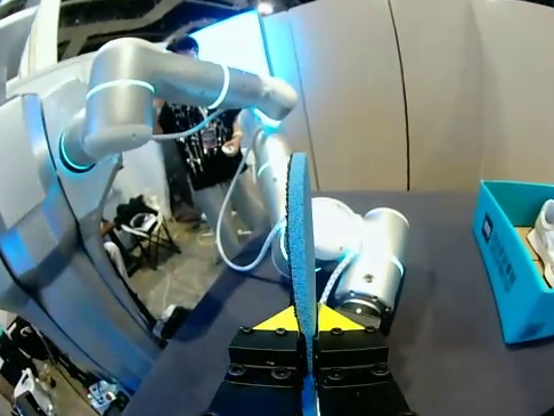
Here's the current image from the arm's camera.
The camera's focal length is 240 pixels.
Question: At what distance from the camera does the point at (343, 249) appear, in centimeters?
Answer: 36.3

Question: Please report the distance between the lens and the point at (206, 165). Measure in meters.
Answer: 1.358

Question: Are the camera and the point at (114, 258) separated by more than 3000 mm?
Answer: no

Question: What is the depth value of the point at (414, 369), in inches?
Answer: 10.2

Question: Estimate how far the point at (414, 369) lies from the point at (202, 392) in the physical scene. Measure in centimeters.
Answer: 35.5

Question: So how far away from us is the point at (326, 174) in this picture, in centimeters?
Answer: 201.8

